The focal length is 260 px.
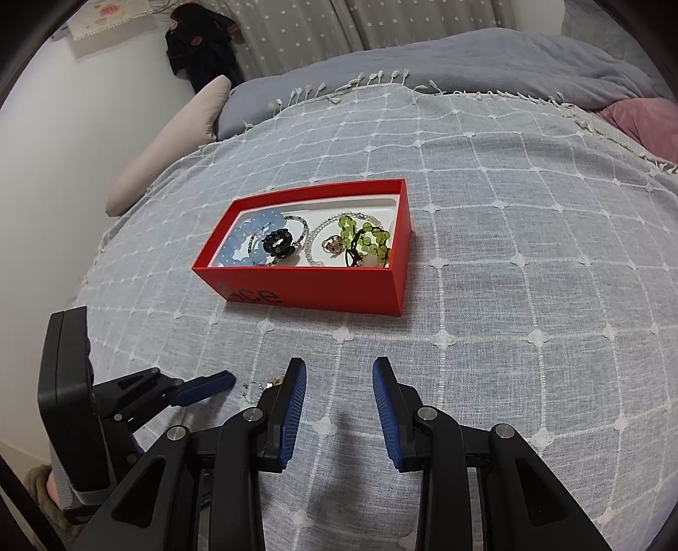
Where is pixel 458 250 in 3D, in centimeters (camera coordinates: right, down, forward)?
(10.0, -4.1, 20.3)

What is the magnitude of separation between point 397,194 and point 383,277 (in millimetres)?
88

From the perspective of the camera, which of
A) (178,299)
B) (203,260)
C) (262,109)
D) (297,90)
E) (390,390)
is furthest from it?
(262,109)

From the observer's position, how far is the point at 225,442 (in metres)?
0.065

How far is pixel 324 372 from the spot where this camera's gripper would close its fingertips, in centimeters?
5.8

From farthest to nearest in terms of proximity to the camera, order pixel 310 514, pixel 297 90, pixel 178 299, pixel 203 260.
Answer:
pixel 297 90, pixel 178 299, pixel 203 260, pixel 310 514

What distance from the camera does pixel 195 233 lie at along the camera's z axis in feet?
1.187

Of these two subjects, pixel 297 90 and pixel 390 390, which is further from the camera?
pixel 297 90

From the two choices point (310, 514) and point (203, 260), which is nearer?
point (310, 514)

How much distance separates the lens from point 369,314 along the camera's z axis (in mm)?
198

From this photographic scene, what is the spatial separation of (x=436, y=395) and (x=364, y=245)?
107 mm

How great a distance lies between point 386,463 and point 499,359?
9.9cm

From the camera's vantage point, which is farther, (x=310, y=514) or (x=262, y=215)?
(x=262, y=215)

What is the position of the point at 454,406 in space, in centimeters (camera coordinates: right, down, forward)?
(7.1, 6.7, 14.3)

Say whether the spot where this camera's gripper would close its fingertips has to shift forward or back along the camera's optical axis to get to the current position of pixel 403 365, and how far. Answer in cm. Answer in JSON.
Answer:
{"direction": "forward", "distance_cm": 3.9}

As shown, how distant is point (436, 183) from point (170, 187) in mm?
680

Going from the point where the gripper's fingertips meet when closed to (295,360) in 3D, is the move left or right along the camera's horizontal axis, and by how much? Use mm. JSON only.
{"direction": "left", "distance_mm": 22}

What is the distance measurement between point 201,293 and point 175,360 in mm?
84

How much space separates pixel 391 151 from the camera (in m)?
0.316

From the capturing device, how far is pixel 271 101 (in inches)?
21.82

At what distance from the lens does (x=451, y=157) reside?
0.901 feet

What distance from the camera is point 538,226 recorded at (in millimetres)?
187

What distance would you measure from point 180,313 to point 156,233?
29.7 cm

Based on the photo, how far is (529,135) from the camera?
0.738ft

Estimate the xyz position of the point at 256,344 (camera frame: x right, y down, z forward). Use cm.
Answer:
(-7.2, 3.9, 21.4)

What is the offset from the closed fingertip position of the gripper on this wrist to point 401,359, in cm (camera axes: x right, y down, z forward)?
(4.0, 0.4, 4.1)

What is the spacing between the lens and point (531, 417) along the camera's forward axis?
120 millimetres
